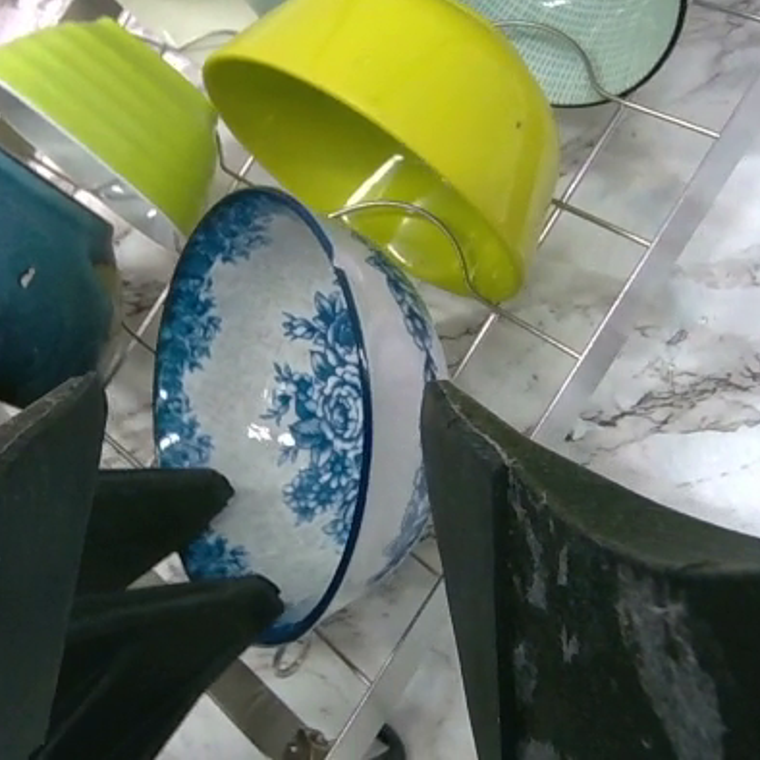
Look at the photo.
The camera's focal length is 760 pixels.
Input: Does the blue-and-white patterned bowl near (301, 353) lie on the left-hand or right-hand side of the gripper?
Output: For the blue-and-white patterned bowl near (301, 353), it's right.
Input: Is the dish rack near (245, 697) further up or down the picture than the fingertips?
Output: In the picture, the dish rack near (245, 697) appears further down.
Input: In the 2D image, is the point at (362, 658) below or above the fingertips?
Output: In the 2D image, the point at (362, 658) is below the fingertips.
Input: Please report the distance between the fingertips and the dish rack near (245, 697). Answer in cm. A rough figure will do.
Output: The fingertips are 12 centimeters from the dish rack near (245, 697).
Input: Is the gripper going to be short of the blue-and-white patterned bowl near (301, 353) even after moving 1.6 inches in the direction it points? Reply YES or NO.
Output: YES.
